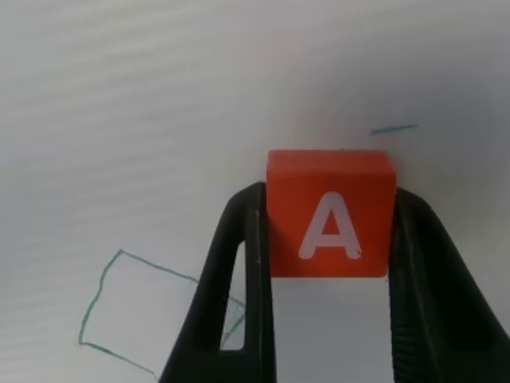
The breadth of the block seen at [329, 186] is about 3 centimeters.
